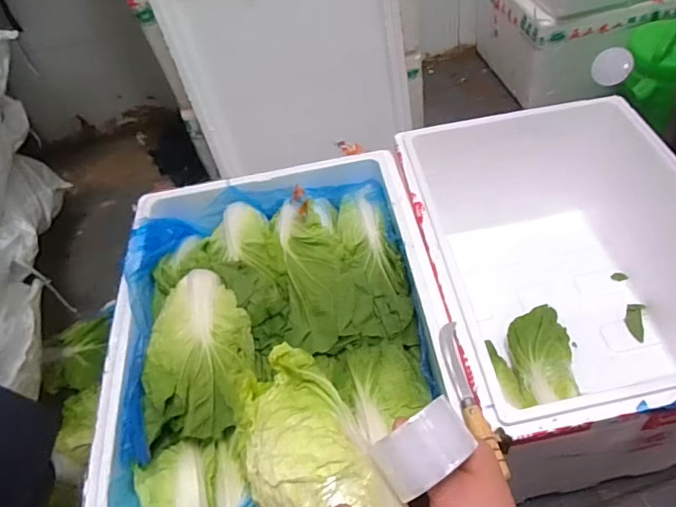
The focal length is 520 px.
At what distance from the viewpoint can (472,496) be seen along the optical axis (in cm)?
34.3

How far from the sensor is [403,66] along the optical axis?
3.659 feet

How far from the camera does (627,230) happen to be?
979 millimetres

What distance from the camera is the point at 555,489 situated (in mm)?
775

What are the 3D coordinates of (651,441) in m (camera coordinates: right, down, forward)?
(0.416, 0.250, 0.641)

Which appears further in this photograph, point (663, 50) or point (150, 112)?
point (150, 112)

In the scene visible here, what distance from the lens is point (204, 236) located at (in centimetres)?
93.5

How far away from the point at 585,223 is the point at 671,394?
2.145ft

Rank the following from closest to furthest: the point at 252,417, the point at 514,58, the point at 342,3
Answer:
1. the point at 252,417
2. the point at 342,3
3. the point at 514,58

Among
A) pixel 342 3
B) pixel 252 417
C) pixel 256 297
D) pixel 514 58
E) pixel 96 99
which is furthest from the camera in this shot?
pixel 96 99

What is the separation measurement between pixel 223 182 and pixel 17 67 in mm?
901

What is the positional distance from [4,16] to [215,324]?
1057 mm

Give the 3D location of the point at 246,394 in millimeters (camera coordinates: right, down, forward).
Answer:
(-65, 104, 388)

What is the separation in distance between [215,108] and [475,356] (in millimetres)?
747

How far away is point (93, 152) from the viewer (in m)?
1.667

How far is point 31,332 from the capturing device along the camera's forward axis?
0.912 metres

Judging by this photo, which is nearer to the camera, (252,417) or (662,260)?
(252,417)

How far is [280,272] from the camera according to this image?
0.820 meters

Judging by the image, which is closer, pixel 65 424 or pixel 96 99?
pixel 65 424

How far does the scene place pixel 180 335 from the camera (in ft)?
2.350

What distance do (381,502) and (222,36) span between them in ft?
3.007

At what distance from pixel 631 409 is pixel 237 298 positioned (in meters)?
0.557

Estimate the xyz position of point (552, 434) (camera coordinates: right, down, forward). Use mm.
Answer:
(244, 206, 561)
